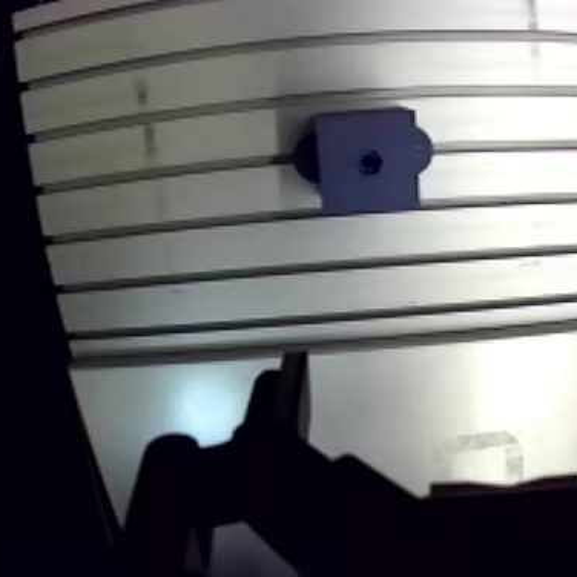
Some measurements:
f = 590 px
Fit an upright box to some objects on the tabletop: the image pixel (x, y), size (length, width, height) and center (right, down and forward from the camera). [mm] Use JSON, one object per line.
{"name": "blue plastic block", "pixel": [359, 161], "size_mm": [112, 76, 71], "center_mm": [61, -106, 462]}

